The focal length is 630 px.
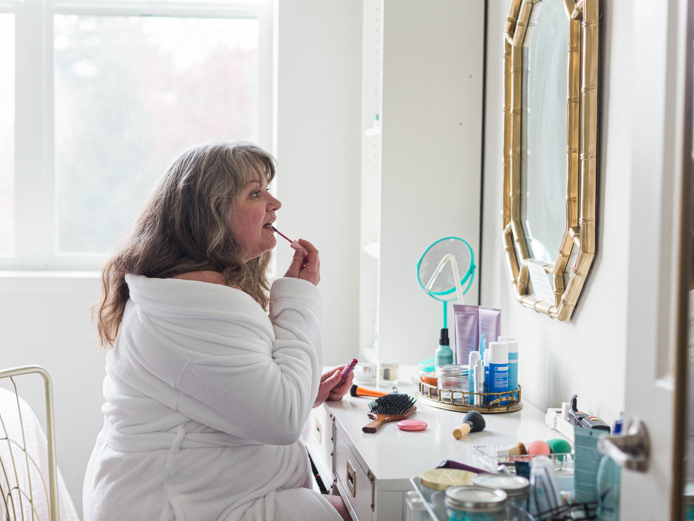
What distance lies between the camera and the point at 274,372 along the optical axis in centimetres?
109

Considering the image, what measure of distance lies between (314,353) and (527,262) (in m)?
0.56

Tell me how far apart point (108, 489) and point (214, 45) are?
1810 mm

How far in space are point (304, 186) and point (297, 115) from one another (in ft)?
0.83

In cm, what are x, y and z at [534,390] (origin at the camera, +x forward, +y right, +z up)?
(145, 43, -30)

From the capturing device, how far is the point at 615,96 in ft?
3.65

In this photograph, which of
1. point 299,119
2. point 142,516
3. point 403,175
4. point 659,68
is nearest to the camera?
point 659,68

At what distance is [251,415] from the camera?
107cm

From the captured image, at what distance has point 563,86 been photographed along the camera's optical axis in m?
1.28

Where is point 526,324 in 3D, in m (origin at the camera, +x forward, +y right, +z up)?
(1.51, 0.43, -0.15)

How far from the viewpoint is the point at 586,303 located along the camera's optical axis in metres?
1.22

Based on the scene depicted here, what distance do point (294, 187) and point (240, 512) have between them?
1.38 m

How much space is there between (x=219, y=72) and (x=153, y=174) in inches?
18.5

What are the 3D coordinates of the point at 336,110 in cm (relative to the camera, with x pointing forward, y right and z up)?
(229, -4, 54)

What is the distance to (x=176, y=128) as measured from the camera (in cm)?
244

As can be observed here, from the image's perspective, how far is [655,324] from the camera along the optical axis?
0.59m

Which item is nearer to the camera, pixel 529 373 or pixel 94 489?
pixel 94 489

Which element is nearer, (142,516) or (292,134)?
(142,516)

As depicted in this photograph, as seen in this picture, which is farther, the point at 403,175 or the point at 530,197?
the point at 403,175

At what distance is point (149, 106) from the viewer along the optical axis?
2.42 metres

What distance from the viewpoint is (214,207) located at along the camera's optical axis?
48.7 inches

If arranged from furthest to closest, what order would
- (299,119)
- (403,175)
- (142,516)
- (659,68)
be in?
1. (299,119)
2. (403,175)
3. (142,516)
4. (659,68)

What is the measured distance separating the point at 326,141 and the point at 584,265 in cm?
129
